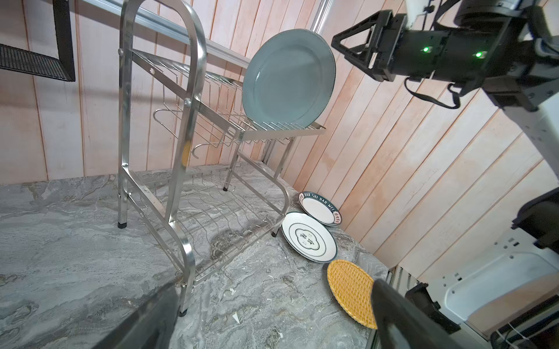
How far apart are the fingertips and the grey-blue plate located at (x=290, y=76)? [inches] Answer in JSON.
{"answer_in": 17.6}
